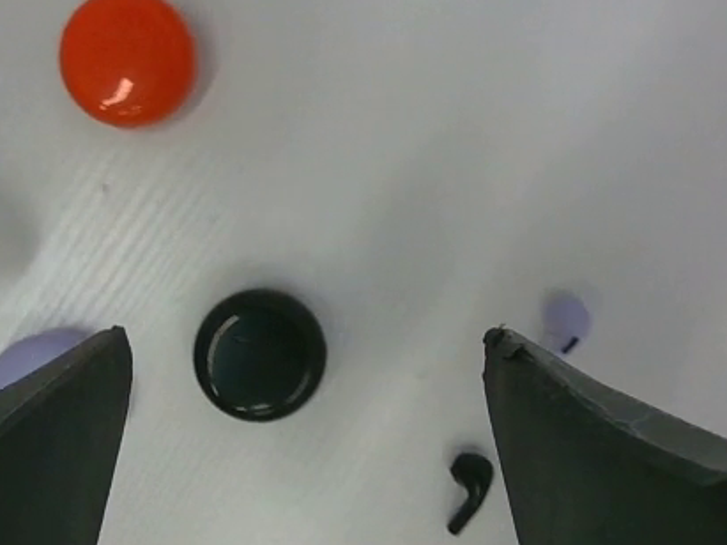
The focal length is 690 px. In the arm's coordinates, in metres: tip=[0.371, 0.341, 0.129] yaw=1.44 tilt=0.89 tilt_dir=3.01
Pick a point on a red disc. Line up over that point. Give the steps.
Red disc: pixel (128, 66)
Where the gripper would land: (307, 310)
Offset right in the picture ≈ -0.063 m
Offset up in the picture ≈ 0.086 m
Picture right, in the arm's axes = (cos(yaw), sin(yaw)) = (cos(1.44), sin(1.44)) = (0.130, 0.991)
Picture up, in the arm's axes = (-sin(yaw), cos(yaw)) = (-0.991, 0.130)
Move = offset right · picture right + offset up · picture up = -0.063 · (0.130, 0.991) + 0.086 · (-0.991, 0.130) = (-0.093, -0.051) m
New position = tip + move = (0.371, 0.341) + (-0.093, -0.051) = (0.278, 0.290) m
Distance to move = √((-0.093)² + (-0.051)²) = 0.106 m
Lined up to begin with (within 0.02 m)? 0.106 ≥ 0.02, so no
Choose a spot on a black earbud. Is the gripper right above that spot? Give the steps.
Black earbud: pixel (474, 473)
Where the gripper would land: (307, 310)
Offset right in the picture ≈ 0.063 m
Offset up in the picture ≈ -0.062 m
Picture right, in the arm's axes = (cos(yaw), sin(yaw)) = (cos(1.44), sin(1.44)) = (0.130, 0.991)
Picture up, in the arm's axes = (-sin(yaw), cos(yaw)) = (-0.991, 0.130)
Move = offset right · picture right + offset up · picture up = 0.063 · (0.130, 0.991) + (-0.062) · (-0.991, 0.130) = (0.070, 0.054) m
New position = tip + move = (0.371, 0.341) + (0.070, 0.054) = (0.441, 0.395) m
Distance to move = √(0.070² + 0.054²) = 0.088 m
Lined up (within 0.02 m)? 0.088 ≥ 0.02, so no
